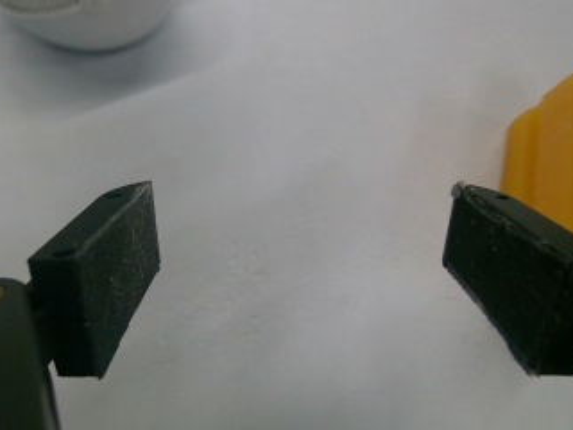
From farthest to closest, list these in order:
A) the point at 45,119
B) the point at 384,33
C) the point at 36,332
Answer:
the point at 384,33 > the point at 45,119 > the point at 36,332

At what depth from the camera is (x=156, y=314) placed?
0.496ft

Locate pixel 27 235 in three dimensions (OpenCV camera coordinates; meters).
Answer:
(-0.105, 0.008, 0.154)

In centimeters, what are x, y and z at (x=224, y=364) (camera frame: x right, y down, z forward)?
(-2.4, 5.7, 14.8)

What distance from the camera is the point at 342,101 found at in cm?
21.3

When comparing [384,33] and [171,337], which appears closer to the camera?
[171,337]

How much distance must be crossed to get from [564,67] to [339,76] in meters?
0.16

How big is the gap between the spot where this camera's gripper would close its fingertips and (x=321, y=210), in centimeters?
7.7

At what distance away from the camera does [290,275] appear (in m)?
0.17

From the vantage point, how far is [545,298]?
7.4 cm

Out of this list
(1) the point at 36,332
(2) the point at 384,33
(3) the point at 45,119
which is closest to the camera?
(1) the point at 36,332

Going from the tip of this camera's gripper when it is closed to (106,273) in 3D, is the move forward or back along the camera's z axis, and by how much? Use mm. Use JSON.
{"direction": "back", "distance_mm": 30}

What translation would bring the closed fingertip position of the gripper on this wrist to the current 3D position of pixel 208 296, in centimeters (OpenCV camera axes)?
(-3.4, 3.8, 5.0)

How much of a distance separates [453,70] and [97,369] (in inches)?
9.74

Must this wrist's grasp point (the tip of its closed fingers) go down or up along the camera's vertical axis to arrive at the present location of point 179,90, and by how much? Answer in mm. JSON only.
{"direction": "up", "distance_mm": 59}

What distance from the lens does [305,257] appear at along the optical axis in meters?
0.17

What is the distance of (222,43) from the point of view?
0.21 m

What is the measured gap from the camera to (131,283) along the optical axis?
89mm

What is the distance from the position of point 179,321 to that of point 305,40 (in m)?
0.17

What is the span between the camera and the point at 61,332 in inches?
2.78

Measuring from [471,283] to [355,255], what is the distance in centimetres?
8.4

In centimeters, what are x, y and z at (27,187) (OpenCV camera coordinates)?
(-11.0, -1.2, 16.2)

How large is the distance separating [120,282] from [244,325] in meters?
0.08

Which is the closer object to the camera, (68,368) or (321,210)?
(68,368)

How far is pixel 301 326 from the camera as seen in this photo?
0.16 m

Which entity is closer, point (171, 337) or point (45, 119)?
point (171, 337)

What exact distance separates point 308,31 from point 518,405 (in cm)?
21.7
